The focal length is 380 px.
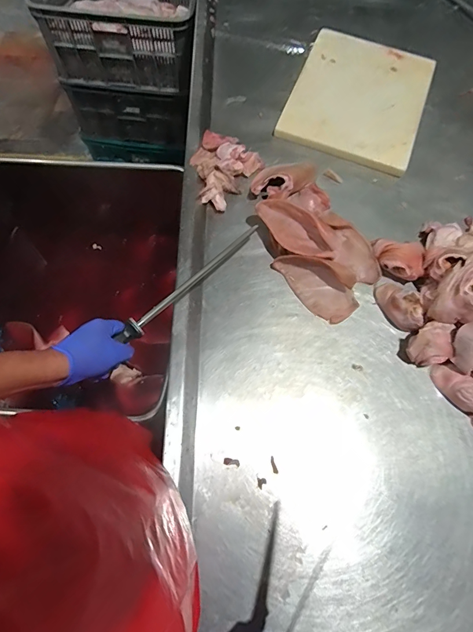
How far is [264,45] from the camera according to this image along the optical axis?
0.967m

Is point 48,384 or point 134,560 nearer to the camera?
point 134,560

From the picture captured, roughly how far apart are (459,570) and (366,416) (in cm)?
24.9

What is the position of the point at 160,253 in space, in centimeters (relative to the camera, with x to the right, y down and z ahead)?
(-25.1, -20.9, 125.7)

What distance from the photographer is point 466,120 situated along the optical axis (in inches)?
35.29

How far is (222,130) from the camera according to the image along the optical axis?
855mm

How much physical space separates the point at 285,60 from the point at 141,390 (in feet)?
3.161

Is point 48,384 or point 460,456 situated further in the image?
point 460,456

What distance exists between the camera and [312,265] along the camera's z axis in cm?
72.8

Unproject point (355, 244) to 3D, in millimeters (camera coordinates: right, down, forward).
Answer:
(236, -143, 759)

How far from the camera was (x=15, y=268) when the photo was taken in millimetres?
1329

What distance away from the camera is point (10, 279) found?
1334 millimetres

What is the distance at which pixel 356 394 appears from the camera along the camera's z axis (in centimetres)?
69.3

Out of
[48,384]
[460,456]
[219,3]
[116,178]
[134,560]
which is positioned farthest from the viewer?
[116,178]

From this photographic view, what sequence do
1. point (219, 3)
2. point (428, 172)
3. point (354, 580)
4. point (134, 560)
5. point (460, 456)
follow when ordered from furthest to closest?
point (219, 3)
point (428, 172)
point (460, 456)
point (354, 580)
point (134, 560)

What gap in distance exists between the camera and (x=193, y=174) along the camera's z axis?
794mm

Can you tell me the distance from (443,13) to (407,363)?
0.977m

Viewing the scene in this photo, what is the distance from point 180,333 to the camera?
68.2 centimetres

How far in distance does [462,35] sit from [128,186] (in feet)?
3.436

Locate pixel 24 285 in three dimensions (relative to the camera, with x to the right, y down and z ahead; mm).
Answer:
(-762, -111, 1368)

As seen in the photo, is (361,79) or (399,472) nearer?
(399,472)

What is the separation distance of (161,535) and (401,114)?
3.078 ft

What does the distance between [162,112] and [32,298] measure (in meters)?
0.816
